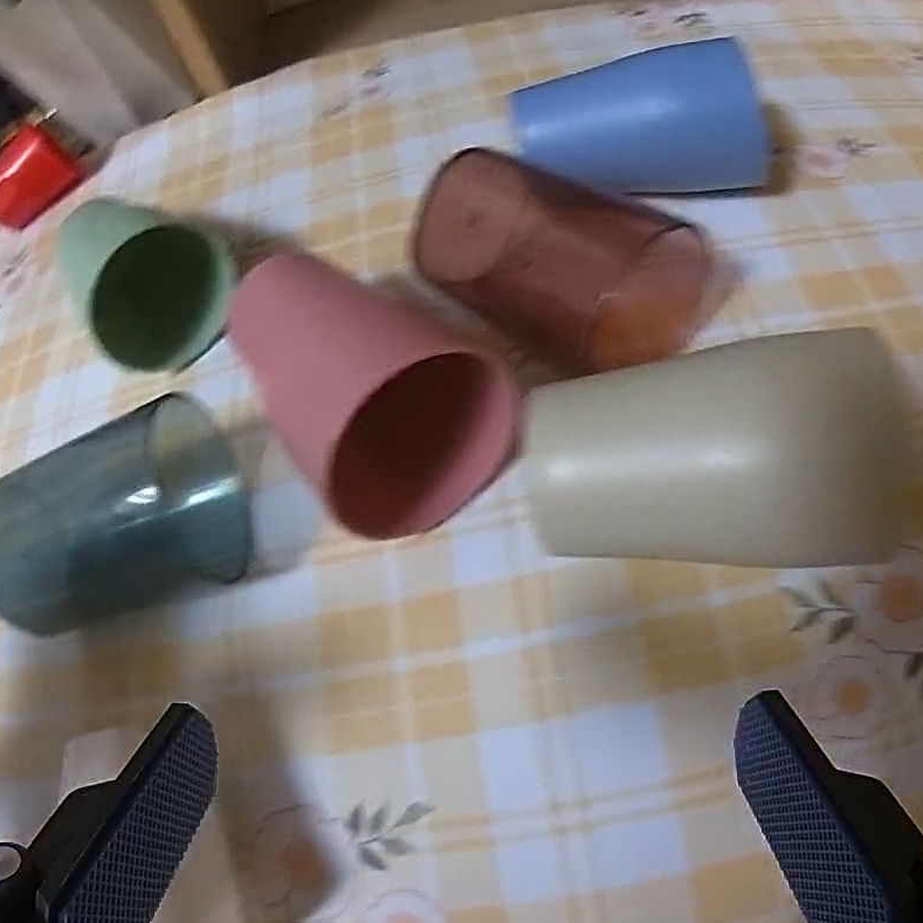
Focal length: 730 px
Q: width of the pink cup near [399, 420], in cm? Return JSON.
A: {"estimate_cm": 5.8}
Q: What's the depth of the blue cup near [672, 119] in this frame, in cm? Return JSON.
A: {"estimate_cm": 24.9}
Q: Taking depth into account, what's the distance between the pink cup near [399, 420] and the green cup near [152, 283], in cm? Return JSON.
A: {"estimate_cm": 16.5}
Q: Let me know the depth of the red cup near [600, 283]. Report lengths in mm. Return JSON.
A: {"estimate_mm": 208}
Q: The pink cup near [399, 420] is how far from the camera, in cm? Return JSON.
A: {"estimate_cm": 26.1}
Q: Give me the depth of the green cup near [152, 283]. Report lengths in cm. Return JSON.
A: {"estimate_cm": 32.0}
